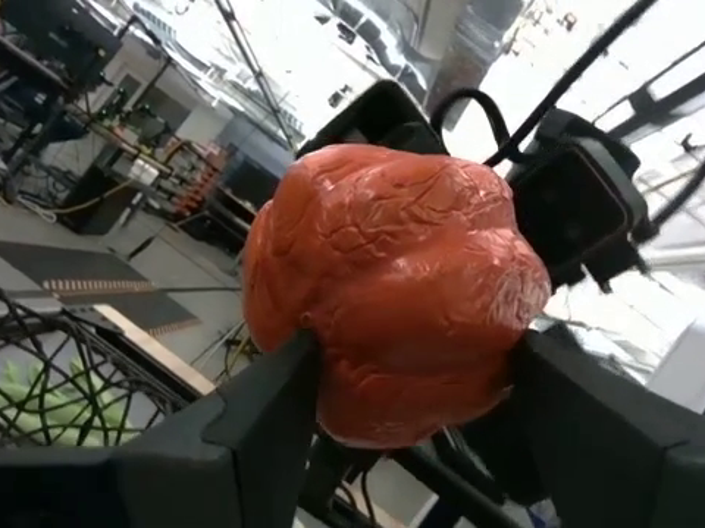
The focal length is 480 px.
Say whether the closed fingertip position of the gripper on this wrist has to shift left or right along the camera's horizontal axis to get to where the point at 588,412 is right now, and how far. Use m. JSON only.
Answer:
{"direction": "right", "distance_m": 0.022}

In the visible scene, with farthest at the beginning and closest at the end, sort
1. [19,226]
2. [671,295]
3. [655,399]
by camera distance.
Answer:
1. [671,295]
2. [19,226]
3. [655,399]

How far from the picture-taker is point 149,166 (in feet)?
13.752

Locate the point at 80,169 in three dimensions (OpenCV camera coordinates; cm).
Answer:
(-223.0, -77.7, 398.2)

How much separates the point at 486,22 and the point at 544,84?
22.24 inches

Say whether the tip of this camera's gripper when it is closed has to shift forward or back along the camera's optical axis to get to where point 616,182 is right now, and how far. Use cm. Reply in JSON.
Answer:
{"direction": "forward", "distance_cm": 6.7}

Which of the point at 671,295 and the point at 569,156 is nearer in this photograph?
the point at 569,156

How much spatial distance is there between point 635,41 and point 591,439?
10.556 feet

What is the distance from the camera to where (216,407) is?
0.228 feet

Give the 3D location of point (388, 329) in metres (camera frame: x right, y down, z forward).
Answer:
(0.007, 0.012, 0.090)

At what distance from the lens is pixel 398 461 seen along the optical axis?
95.8 cm

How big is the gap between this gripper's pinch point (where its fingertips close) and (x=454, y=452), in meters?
0.959

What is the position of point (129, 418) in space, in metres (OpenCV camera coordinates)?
(-0.229, 0.160, 0.497)

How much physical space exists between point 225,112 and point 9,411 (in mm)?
4658

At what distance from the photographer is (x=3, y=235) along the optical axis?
2857mm

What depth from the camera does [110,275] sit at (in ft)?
11.032

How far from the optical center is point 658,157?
3.107 metres

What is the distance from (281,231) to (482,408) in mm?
57

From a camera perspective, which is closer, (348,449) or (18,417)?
(18,417)

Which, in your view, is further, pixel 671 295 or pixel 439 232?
pixel 671 295

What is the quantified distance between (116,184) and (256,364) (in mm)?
4266

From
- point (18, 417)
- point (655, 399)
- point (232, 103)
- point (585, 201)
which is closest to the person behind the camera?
point (655, 399)

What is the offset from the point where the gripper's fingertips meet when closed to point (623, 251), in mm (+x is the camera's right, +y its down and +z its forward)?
(96, -25, 80)

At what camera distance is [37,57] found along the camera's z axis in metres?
3.510

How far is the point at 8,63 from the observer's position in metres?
3.445

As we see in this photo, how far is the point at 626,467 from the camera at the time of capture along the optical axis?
63 millimetres

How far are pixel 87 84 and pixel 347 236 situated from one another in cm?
425.7
